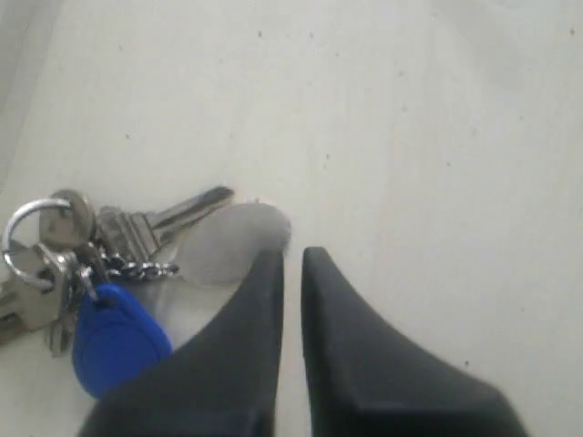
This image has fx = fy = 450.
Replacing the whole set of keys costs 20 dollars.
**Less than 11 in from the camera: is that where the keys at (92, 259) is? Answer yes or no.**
Yes.

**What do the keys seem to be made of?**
Metal

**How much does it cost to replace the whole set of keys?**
20 dollars

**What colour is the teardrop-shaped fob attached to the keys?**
Blue

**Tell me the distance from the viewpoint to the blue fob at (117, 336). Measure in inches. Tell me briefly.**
About 5.4 in from the camera.

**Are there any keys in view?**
Yes, there is a bunch of keys on the left.

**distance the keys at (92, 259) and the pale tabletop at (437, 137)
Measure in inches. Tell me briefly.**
Just about 4.7 in.

